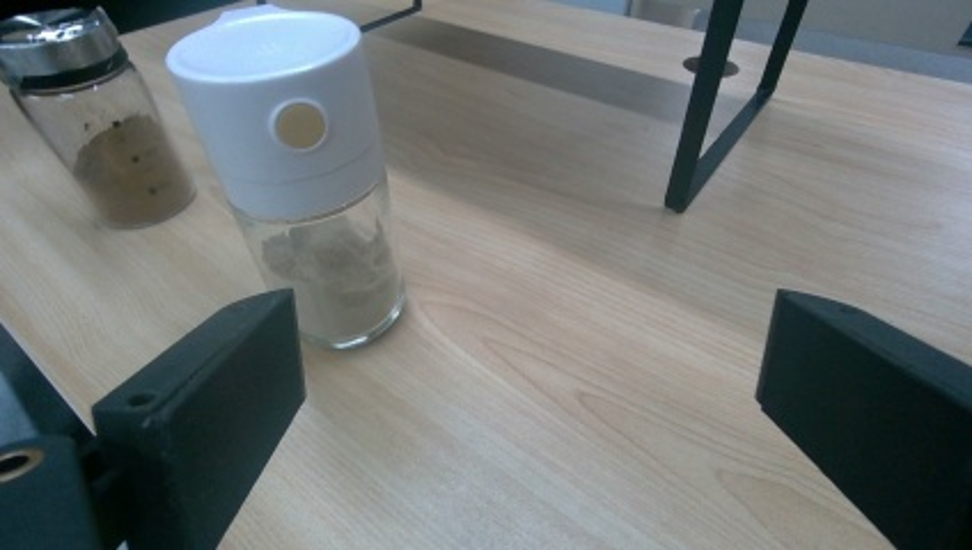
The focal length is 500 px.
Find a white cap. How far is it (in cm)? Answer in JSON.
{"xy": [269, 69], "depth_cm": 16.4}
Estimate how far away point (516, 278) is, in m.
0.307
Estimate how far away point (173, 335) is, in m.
0.279
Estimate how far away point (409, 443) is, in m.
0.231
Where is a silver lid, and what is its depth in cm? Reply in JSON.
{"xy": [58, 40], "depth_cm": 28.6}
